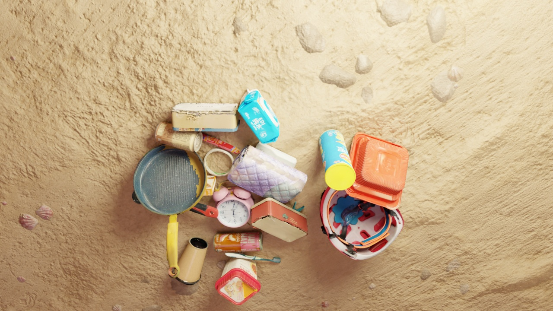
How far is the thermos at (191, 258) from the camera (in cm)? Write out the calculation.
Opposite edges: (196, 237), (185, 284)
Physical span parallel to the image plane ~ 15.2 cm
Span in the image = sqrt((196 - 185)**2 + (284 - 237)**2) = 48 px
Focal length ~ 400 px
Depth = focal length * physical span / span in the image = 400 * 15.2 / 48 = 126.7 cm
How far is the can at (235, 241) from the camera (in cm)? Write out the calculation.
Opposite edges: (213, 243), (262, 241)
Physical span parallel to the image plane ~ 15.1 cm
Span in the image = sqrt((262 - 213)**2 + (243 - 241)**2) = 49 px
Depth = focal length * physical span / span in the image = 400 * 15.1 / 49 = 123.3 cm
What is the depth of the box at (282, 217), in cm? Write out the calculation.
Opposite edges: (251, 207), (307, 234)
Physical span parallel to the image plane ~ 17.7 cm
Span in the image = sqrt((307 - 251)**2 + (234 - 207)**2) = 62 px
Depth = focal length * physical span / span in the image = 400 * 17.7 / 62 = 114.2 cm
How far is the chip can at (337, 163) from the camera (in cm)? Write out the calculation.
Opposite edges: (324, 131), (344, 189)
Physical span parallel to the image plane ~ 15.7 cm
Span in the image = sqrt((344 - 324)**2 + (189 - 131)**2) = 61 px
Depth = focal length * physical span / span in the image = 400 * 15.7 / 61 = 103.0 cm
